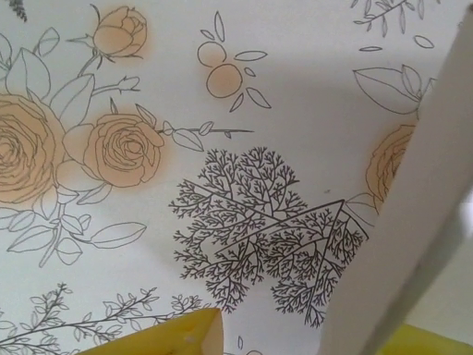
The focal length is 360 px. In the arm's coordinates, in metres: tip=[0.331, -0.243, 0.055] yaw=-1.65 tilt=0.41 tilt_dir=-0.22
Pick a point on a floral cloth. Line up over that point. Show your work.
Floral cloth: pixel (190, 140)
Going straight down, the gripper lands at: (270, 282)
Error right in the image ~ -0.027 m
Error up in the image ~ 0.051 m
Image right, in the arm's axes = (cos(yaw), sin(yaw)) = (cos(-1.65), sin(-1.65)) = (-0.079, -0.997)
Image up, in the arm's axes = (-sin(yaw), cos(yaw)) = (0.997, -0.079)
Move = error right * image right + error up * image up = -0.027 * (-0.079, -0.997) + 0.051 * (0.997, -0.079) = (0.053, 0.023) m
Goal = tip + move = (0.331, -0.243) + (0.053, 0.023) = (0.384, -0.220) m
Distance to move = sqrt(0.053**2 + 0.023**2) = 0.058 m
Lined up already (within 0.02 m)? 0.058 >= 0.02, so no
